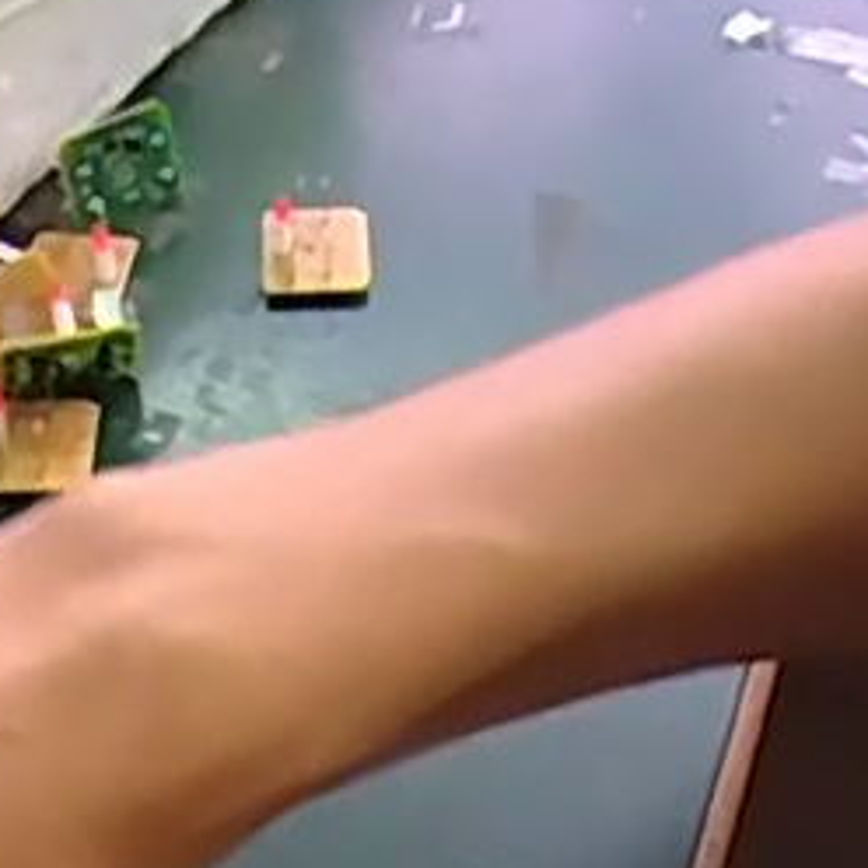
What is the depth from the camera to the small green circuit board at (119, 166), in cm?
46.7
